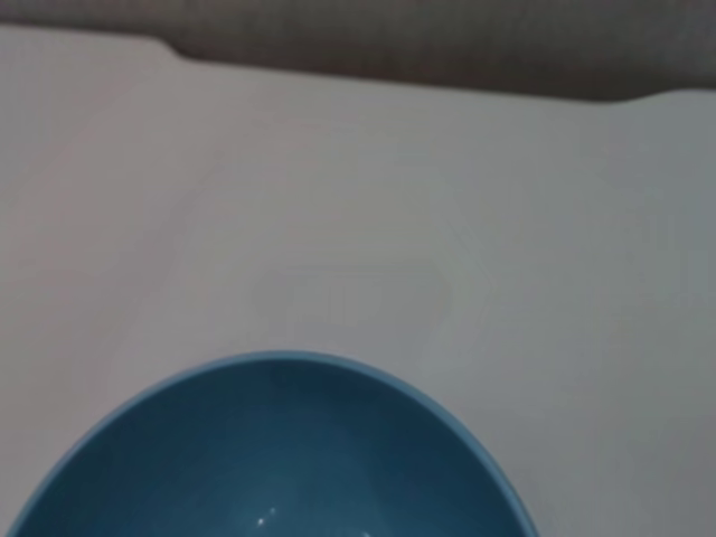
What's the depth to pixel (x=181, y=113)? Answer in centimeters. Roughly is fine. Just the number.
=> 49
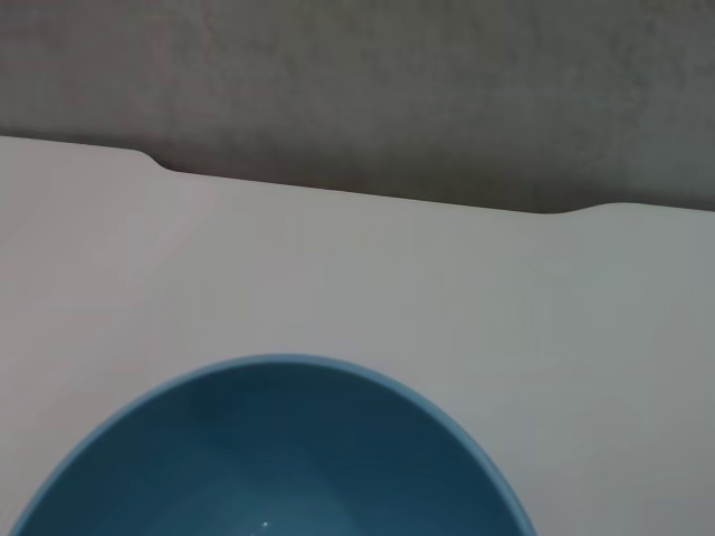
What's the depth to pixel (x=573, y=450)? Answer in centimeters. Roughly is fine. Just the number.
=> 36
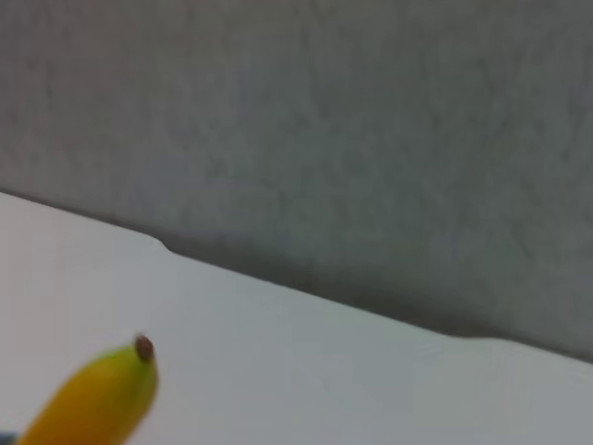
What's the depth to pixel (x=6, y=81)? Answer in centimeters. Roughly is fine. Just the number.
=> 69
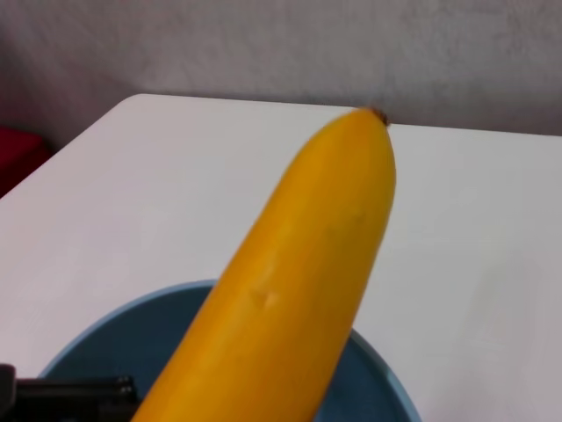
What's the depth to pixel (x=415, y=131)? Answer in centimeters. Roughly is fine. Just the number.
=> 53
